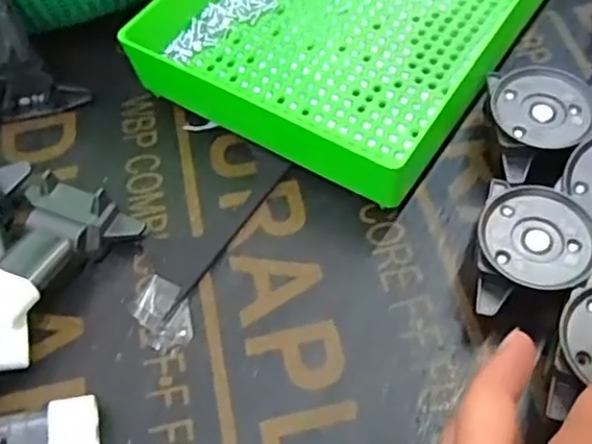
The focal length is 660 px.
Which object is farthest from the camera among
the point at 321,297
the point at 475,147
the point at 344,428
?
the point at 475,147

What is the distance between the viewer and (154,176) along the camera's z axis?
0.304 meters

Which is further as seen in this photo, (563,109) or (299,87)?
(299,87)

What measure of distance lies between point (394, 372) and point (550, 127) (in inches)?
4.63

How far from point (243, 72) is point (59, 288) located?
0.425 ft

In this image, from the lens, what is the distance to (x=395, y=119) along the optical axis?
0.293 meters

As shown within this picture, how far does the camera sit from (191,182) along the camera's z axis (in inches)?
11.84

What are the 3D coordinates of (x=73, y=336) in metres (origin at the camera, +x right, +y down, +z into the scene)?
(-0.089, 0.045, 0.264)

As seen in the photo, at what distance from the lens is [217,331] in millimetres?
260

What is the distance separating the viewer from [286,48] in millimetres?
323

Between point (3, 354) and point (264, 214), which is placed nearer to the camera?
point (3, 354)

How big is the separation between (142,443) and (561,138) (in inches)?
7.84

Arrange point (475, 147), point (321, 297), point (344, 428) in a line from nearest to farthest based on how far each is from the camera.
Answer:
1. point (344, 428)
2. point (321, 297)
3. point (475, 147)

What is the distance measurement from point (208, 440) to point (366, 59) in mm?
185

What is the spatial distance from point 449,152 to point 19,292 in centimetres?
18.9

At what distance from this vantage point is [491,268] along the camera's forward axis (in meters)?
0.236

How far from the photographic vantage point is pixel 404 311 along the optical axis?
25.7 centimetres

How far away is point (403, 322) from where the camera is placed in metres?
0.254

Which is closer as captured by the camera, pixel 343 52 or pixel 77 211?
pixel 77 211

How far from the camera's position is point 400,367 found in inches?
9.68

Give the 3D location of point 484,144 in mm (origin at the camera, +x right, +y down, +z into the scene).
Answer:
(85, -35, 297)

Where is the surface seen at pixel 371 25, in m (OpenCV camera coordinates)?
(0.037, -0.097, 0.325)

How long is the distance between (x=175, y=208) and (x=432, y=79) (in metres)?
0.131
